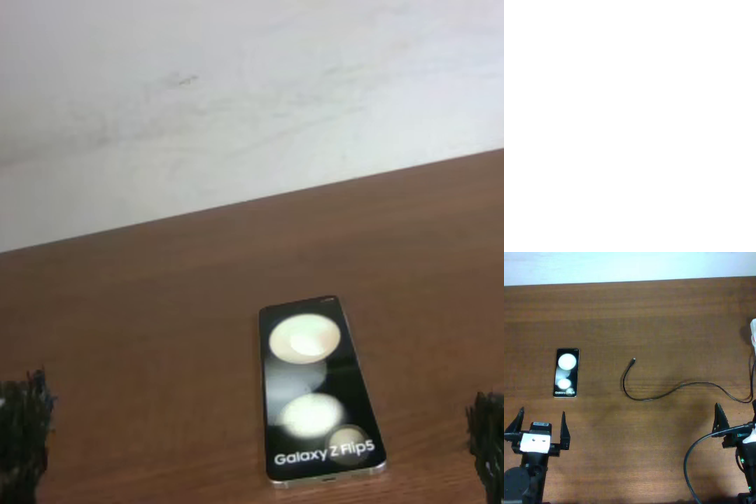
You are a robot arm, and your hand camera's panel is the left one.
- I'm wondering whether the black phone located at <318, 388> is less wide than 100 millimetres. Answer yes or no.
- yes
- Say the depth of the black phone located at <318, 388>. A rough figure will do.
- 317 millimetres
